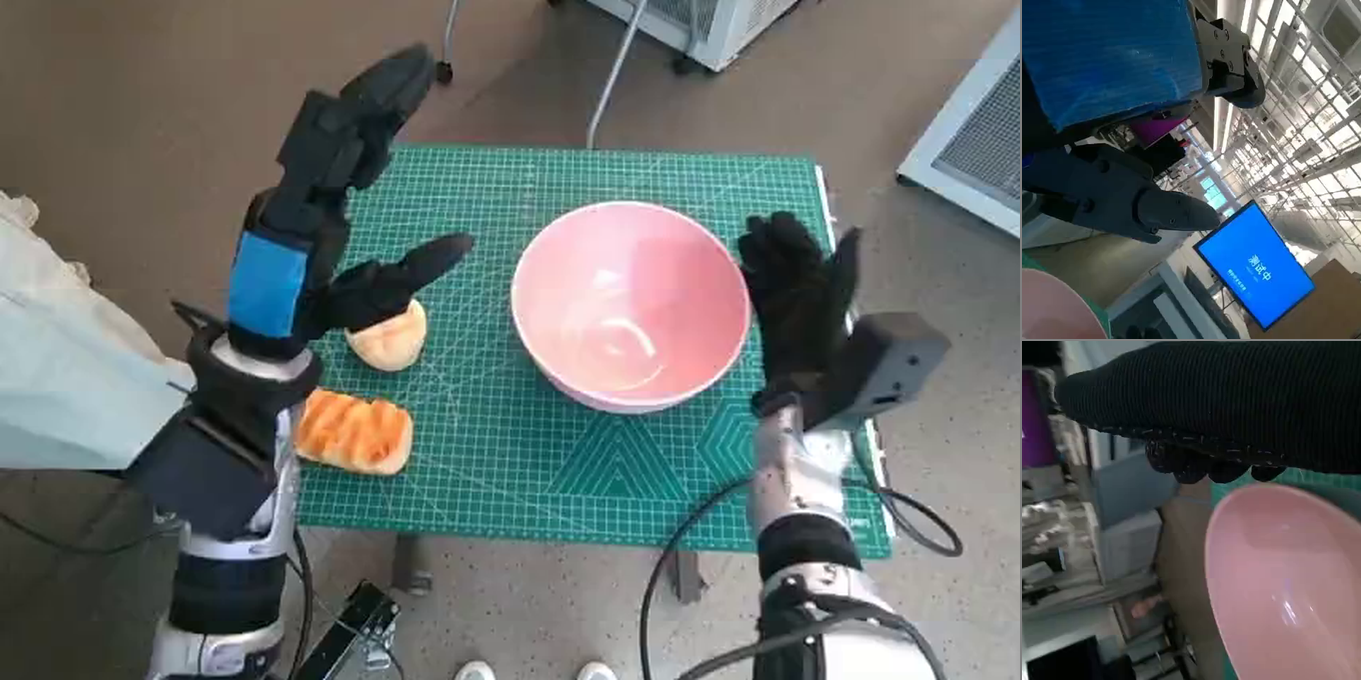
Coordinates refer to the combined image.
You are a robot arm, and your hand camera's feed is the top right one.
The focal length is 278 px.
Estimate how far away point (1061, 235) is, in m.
1.683
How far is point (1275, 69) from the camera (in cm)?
434.4
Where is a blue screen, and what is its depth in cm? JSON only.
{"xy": [1256, 271], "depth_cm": 116.5}
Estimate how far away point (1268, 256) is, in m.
1.177
